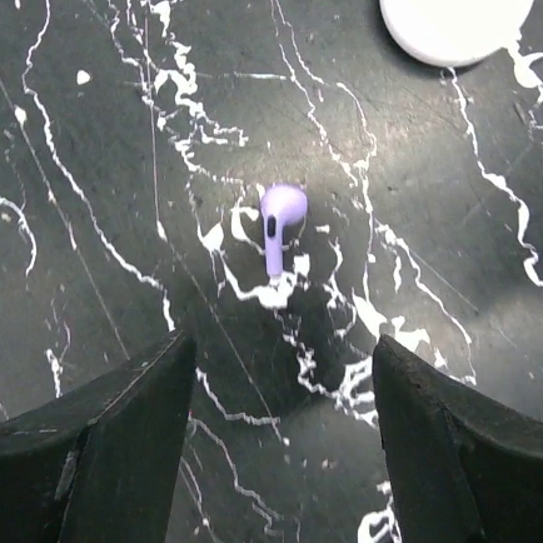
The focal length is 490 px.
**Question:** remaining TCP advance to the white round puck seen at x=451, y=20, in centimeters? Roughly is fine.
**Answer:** 8

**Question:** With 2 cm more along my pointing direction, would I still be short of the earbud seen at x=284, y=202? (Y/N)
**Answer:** Y.

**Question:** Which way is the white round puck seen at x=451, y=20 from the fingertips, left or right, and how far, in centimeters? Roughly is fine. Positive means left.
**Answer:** -5

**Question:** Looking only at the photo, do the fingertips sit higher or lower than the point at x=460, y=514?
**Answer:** Higher.

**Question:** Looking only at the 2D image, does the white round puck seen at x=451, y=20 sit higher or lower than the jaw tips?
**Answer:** Higher.

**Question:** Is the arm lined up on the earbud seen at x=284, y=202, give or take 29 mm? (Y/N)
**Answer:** Y.

